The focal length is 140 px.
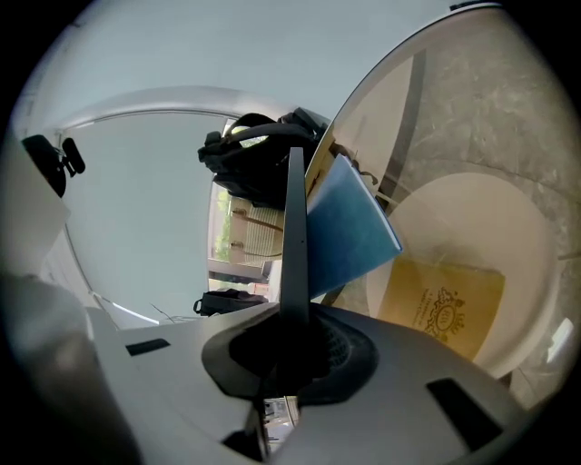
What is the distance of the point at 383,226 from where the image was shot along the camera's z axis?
0.332 feet

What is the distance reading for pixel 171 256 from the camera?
693 mm

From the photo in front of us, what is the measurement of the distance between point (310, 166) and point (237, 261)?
0.53 meters

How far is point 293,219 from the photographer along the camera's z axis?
10.8 cm

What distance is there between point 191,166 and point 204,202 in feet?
0.63

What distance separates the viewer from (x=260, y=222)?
565mm

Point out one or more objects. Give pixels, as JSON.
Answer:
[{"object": "yellow printed bag", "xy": [440, 305]}]

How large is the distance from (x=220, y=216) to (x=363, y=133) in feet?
2.55

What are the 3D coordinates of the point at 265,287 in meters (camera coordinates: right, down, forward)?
(-0.163, 0.324, 0.782)

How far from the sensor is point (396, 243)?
0.09 meters

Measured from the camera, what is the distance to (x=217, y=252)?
83.4 centimetres

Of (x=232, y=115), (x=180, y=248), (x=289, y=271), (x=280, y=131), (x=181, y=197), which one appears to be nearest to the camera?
(x=289, y=271)

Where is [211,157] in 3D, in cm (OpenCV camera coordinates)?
(-19.7, -18.4, 28.2)

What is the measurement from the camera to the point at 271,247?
1.986 feet

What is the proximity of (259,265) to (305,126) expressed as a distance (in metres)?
0.93

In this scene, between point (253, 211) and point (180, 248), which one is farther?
point (180, 248)

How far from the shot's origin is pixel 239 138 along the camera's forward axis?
30.5 centimetres

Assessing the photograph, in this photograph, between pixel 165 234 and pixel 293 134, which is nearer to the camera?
pixel 293 134
